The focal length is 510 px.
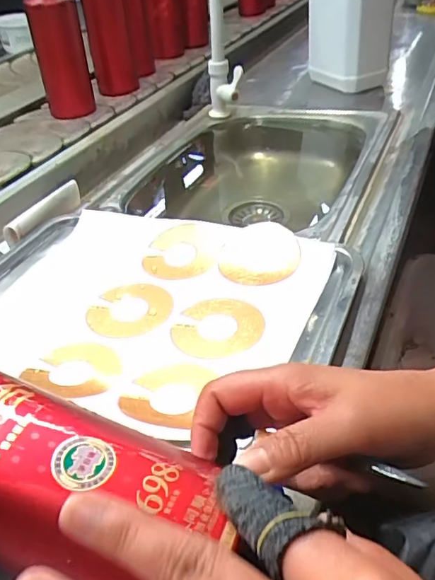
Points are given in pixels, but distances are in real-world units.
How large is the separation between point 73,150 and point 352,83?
0.54 metres

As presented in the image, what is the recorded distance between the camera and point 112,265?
22.01 inches

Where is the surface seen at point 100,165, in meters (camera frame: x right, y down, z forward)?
(-0.187, -0.199, 0.832)

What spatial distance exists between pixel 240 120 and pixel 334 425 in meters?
0.81

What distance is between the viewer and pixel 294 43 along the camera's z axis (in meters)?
1.41

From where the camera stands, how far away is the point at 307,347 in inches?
16.63

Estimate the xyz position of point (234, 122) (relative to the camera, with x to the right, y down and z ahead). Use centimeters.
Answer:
(3.0, -30.0, 94.2)

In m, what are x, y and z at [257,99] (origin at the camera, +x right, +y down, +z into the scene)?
(0.091, -0.435, 1.207)

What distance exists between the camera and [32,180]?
68.3 centimetres

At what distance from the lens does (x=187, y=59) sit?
3.925 ft

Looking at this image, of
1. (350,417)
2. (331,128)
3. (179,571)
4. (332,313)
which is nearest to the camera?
(179,571)

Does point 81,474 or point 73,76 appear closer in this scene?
point 81,474

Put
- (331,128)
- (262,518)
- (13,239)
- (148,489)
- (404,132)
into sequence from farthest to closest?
(331,128) > (404,132) > (13,239) > (148,489) > (262,518)

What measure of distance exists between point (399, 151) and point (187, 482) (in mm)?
656

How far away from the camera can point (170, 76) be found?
1.12 meters

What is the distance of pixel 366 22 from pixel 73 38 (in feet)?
1.65

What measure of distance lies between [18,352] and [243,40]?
113.0 centimetres

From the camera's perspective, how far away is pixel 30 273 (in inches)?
21.90

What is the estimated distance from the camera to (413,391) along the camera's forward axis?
24.3cm

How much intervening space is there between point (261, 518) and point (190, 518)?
0.103 ft

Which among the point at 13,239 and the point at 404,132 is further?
the point at 404,132

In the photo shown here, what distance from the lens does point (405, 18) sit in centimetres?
165.0

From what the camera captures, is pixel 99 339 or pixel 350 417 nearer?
pixel 350 417
